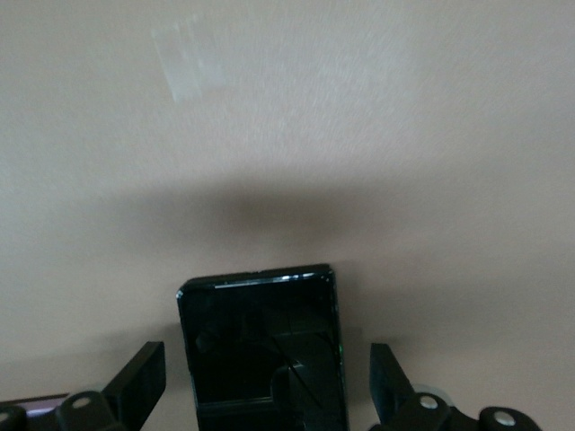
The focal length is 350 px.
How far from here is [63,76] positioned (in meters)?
0.146

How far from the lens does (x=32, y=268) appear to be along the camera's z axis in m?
0.162

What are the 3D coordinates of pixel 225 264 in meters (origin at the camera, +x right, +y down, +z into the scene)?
(-0.030, 0.021, 0.163)

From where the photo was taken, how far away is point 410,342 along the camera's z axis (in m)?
0.169

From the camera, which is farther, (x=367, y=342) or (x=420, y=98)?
(x=367, y=342)

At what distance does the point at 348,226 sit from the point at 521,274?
0.086 meters

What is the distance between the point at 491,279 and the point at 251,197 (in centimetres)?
12.0

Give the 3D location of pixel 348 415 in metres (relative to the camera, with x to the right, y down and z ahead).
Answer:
(0.027, 0.091, 0.161)

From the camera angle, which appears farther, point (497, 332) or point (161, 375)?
point (497, 332)

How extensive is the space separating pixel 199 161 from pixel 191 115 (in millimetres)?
20

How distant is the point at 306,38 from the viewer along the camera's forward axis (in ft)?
0.474

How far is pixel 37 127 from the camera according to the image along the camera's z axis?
5.92 inches

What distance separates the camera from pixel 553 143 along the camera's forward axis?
0.153 m

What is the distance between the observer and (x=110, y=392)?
0.114 m

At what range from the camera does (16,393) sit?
0.569 ft

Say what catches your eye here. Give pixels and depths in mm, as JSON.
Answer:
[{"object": "phone", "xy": [262, 353], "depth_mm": 153}]

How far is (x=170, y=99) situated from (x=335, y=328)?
0.122 m
